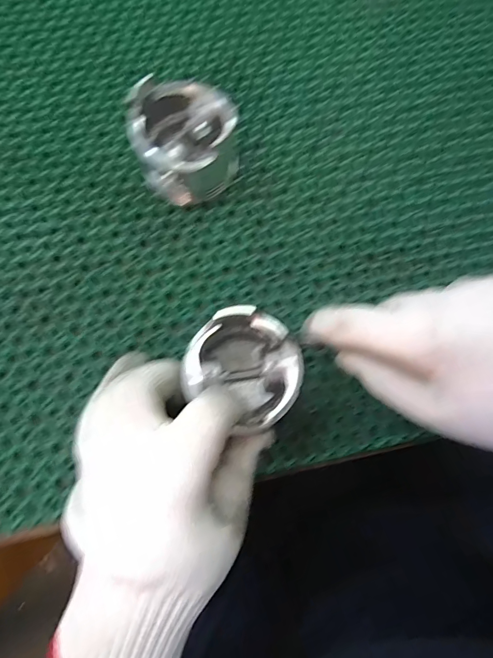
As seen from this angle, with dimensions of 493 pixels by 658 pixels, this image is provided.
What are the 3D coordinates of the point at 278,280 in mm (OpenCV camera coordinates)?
(22, -34, 263)

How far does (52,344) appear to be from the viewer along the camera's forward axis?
250 mm

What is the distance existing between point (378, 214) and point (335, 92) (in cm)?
10.7

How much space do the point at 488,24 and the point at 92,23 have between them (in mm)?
323

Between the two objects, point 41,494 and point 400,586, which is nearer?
point 41,494

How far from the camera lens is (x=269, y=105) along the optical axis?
0.292 metres

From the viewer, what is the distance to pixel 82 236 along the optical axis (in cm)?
26.5

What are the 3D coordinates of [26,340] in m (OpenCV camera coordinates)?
(-0.145, 0.008, 0.250)

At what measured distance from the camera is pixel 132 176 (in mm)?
275

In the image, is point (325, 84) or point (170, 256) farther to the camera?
point (325, 84)

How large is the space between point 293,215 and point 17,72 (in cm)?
24.0

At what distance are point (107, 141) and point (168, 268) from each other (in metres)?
0.111

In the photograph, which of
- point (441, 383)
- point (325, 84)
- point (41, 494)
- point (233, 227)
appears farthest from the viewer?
point (325, 84)

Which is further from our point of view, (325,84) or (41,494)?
(325,84)

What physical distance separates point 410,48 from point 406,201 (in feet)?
0.458

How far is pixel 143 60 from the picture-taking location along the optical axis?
29.9 centimetres

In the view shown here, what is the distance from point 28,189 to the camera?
0.272 m

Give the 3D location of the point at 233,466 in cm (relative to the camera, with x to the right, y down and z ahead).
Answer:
(-0.7, 7.1, 19.6)

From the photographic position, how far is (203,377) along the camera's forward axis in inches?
8.23

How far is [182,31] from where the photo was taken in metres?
0.305

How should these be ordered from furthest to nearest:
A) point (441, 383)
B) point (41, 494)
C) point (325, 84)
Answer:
point (325, 84) > point (41, 494) > point (441, 383)

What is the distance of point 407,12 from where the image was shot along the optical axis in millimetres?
315

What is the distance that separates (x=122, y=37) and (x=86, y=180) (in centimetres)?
13.0
